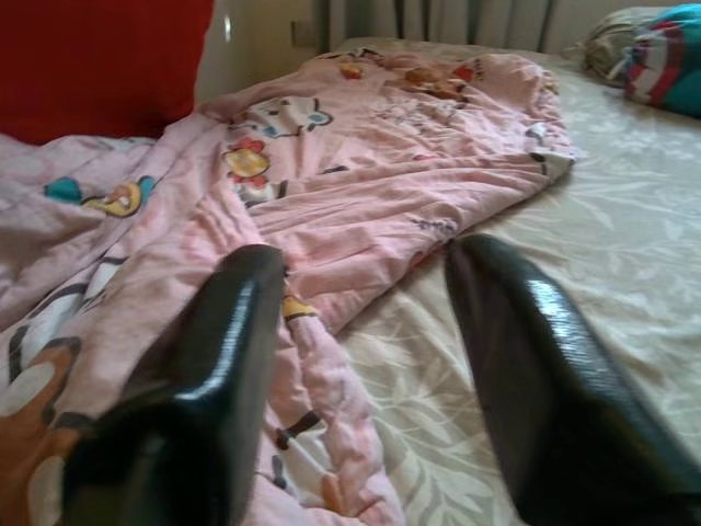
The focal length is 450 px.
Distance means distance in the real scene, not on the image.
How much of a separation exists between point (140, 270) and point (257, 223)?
0.169 metres

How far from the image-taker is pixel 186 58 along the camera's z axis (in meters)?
0.745

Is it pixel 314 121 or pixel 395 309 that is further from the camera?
pixel 314 121

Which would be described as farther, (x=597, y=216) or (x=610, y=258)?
(x=597, y=216)

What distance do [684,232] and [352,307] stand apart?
48.6cm

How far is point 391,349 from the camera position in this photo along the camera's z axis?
0.413m

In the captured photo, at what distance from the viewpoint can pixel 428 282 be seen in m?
0.488

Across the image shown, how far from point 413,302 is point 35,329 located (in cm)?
34.6

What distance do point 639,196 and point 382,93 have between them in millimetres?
528

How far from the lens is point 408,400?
0.367 m

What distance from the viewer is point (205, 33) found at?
0.751 m

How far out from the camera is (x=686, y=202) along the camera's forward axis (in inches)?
25.50

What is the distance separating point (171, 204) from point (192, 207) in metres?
0.024

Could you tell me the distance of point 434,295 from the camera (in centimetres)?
47.2

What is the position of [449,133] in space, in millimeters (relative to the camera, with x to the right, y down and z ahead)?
(185, -225, 780)

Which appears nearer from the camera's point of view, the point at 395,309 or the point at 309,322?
the point at 309,322

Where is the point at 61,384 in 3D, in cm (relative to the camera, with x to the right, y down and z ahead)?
(-20.1, 8.8, 30.9)

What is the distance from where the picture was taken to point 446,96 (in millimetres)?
948

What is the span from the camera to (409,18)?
1383 mm

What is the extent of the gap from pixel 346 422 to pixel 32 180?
0.411m

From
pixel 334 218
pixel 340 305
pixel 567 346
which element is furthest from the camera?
pixel 334 218

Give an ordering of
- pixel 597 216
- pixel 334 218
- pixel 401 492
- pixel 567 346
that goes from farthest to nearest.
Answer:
pixel 597 216 > pixel 334 218 > pixel 401 492 > pixel 567 346

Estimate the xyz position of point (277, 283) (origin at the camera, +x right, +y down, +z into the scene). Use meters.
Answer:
(-0.015, 0.005, 0.093)
